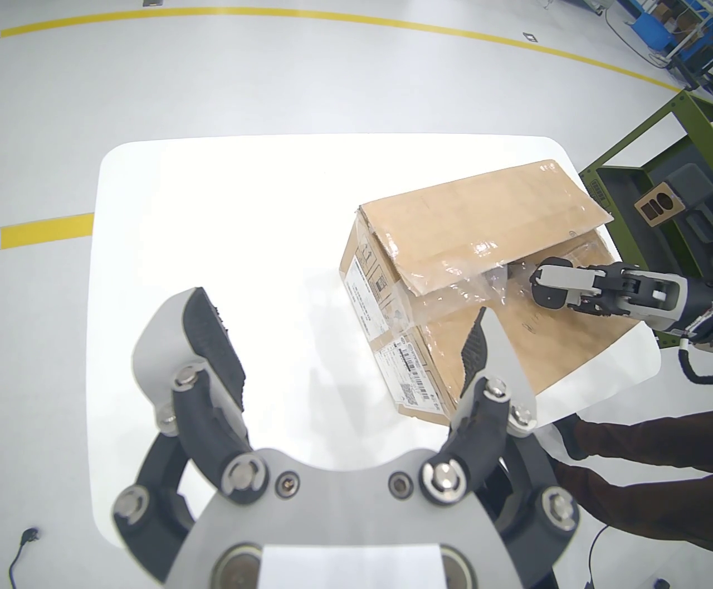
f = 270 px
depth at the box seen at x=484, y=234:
28 cm
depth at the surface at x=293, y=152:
49 cm
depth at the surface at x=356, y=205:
47 cm
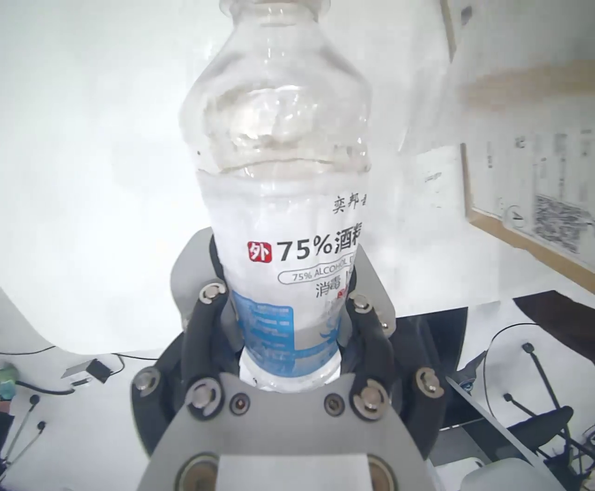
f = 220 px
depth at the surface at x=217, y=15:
12 cm
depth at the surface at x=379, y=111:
15 cm
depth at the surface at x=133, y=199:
16 cm
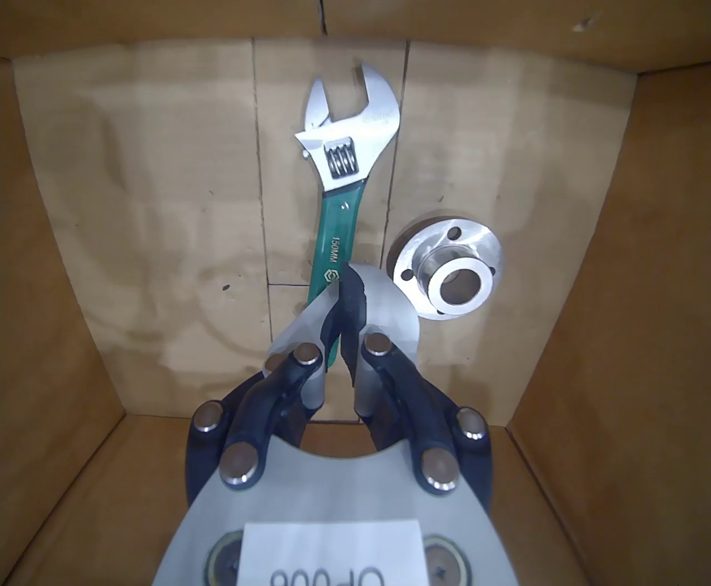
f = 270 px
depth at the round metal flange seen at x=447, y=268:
12 cm
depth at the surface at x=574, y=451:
14 cm
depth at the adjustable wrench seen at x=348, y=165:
12 cm
